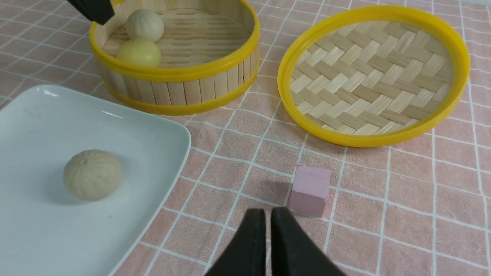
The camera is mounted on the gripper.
Looking at the pink cube, how wide is it? Use m. Answer in JSON. Answer: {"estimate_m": 0.033}
What is the longest measurement of the pink cube? Use m. Answer in JSON. Answer: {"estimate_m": 0.047}
